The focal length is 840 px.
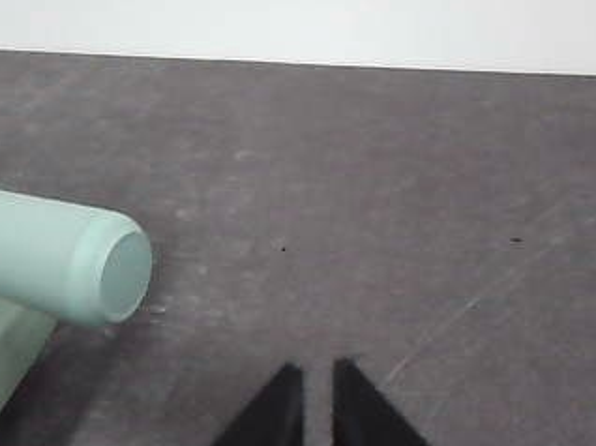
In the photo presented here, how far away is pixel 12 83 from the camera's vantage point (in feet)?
2.219

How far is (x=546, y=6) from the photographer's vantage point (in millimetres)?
689

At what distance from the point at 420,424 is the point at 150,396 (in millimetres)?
109

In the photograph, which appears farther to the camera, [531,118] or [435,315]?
[531,118]

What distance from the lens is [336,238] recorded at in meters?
0.462

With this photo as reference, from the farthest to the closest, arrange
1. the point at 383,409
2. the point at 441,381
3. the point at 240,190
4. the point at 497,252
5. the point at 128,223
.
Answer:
1. the point at 240,190
2. the point at 497,252
3. the point at 441,381
4. the point at 128,223
5. the point at 383,409

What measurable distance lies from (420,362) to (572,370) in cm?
6.4

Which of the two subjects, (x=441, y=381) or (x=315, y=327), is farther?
(x=315, y=327)

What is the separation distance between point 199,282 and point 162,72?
333mm

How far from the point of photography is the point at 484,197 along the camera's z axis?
50.7 centimetres

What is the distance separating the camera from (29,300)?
0.224m

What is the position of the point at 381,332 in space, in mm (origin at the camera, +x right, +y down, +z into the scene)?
(38, 50, 386)

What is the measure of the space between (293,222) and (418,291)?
0.095 metres

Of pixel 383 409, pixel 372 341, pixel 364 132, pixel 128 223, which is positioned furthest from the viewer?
pixel 364 132

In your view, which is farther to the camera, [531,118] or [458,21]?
[458,21]

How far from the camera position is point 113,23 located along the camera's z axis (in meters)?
0.740

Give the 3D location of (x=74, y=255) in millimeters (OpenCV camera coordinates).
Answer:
(-57, 8, 215)

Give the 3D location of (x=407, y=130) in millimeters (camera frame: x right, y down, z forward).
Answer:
(78, -66, 600)

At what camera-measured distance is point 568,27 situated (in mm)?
696

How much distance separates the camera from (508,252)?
45.0 centimetres

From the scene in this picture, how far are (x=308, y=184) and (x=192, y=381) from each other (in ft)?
0.636

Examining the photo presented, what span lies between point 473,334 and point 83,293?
21.9 centimetres

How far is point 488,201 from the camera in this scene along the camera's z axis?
502 millimetres
